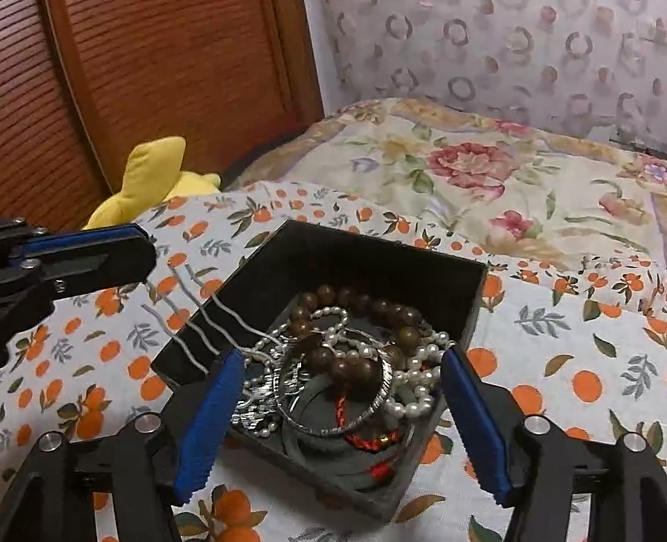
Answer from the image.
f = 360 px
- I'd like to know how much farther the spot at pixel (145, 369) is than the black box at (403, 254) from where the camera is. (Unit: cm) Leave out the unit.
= 3.3
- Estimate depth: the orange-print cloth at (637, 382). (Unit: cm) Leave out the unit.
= 15.2
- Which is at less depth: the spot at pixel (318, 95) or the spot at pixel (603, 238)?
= spot at pixel (603, 238)
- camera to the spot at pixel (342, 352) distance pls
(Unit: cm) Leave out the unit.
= 19.3
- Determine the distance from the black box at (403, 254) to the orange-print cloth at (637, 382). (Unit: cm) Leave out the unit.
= 17.1
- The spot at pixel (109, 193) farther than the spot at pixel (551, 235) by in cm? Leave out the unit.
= 11.2
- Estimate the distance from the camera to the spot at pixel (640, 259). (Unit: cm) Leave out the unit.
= 54.0
